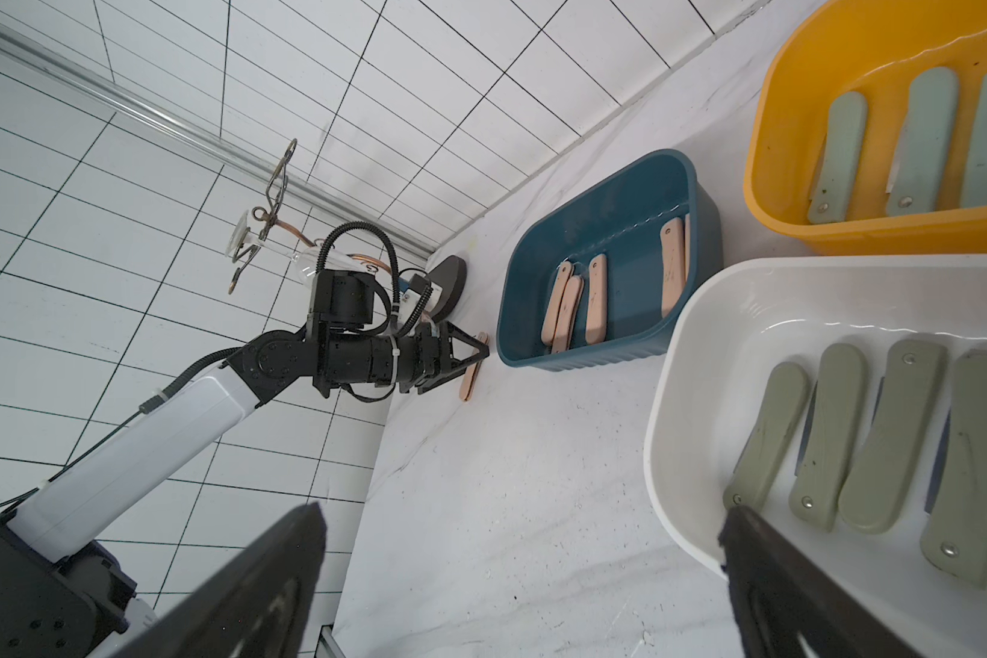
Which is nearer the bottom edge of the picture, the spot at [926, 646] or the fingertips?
The spot at [926, 646]
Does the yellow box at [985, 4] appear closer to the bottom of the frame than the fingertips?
No
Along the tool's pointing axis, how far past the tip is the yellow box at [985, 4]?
22.0 centimeters
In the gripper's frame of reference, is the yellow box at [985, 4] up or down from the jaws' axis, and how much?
Up: 12.5 centimeters
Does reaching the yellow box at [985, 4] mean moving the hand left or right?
Right
